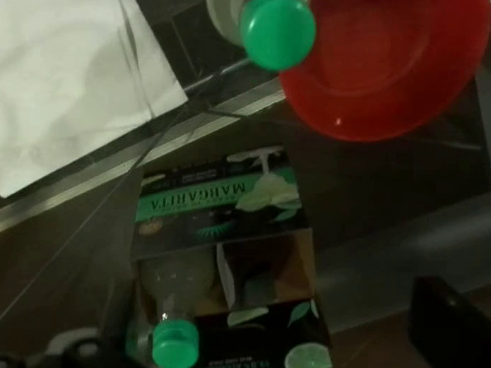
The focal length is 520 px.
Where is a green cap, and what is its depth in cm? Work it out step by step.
Location: (277, 30)
Edge pixels: (244, 45), (311, 11)
Size in the image = √((311 - 244)² + (45 - 11)²) = 75 px
Actual size ≈ 2.4 cm
Depth = focal length · actual size / size in the image = 520 · 2.4 / 75 = 16.6 cm
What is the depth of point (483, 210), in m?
0.428
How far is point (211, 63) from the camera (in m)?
1.062
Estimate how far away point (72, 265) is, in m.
0.880
